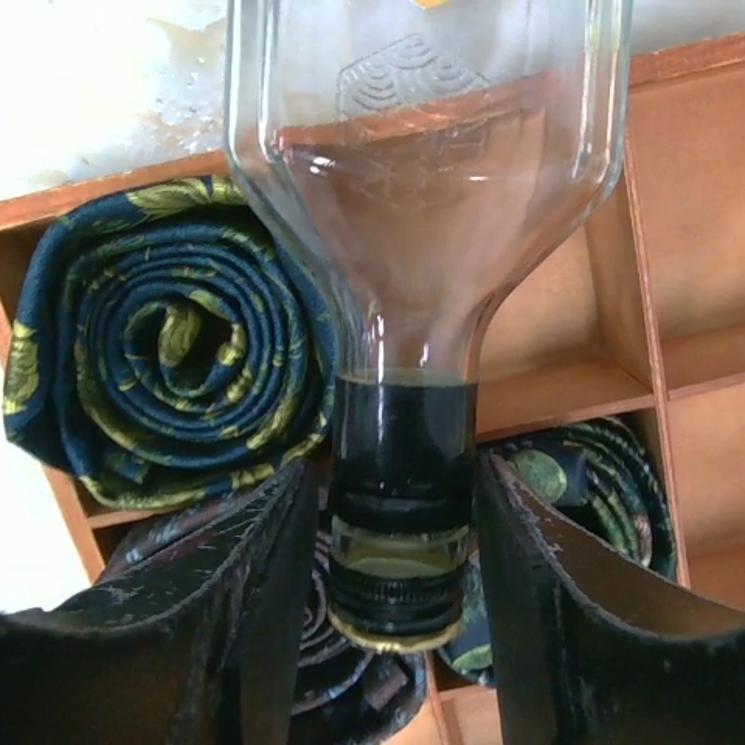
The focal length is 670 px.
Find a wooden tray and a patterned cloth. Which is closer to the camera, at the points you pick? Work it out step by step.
Wooden tray: at (741, 311), depth ~ 22.9 cm
Patterned cloth: at (169, 381), depth ~ 18.2 cm
Compare the depths: 18.2 < 22.9
Answer: patterned cloth
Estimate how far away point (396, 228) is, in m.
0.116
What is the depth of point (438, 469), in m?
0.129
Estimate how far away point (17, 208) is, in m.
0.164
